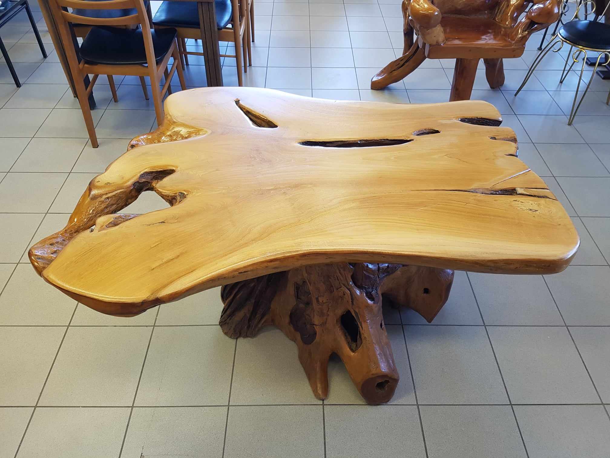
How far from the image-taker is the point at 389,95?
3131mm

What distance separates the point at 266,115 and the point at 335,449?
3.70ft

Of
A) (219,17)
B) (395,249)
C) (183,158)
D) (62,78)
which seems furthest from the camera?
(62,78)

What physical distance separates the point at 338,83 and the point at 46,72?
2.14m

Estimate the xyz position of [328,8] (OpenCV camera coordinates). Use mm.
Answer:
(227, -2105, 4273)

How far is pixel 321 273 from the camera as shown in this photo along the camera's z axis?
1.44 m

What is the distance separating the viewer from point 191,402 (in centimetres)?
154

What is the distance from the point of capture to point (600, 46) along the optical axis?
261cm

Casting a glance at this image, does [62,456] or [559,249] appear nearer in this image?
[559,249]

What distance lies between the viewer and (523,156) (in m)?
2.63

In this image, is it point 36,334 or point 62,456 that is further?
point 36,334

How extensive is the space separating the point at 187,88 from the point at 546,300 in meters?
2.57

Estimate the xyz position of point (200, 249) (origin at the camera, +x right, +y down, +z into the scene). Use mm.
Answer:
(-248, 48, 1054)

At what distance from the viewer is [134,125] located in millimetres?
2787

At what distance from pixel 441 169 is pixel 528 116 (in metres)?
2.05

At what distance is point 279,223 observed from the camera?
1109 mm

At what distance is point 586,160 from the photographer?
8.58 feet

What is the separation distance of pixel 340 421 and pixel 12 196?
6.51ft

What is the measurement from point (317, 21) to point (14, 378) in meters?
3.63

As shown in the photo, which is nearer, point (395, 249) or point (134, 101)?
point (395, 249)

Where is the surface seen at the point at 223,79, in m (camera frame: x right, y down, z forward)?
(-0.60, -1.09, 3.26)

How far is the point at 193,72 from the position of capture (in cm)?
331

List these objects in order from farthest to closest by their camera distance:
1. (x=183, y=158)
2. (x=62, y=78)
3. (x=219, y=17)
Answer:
(x=62, y=78), (x=219, y=17), (x=183, y=158)
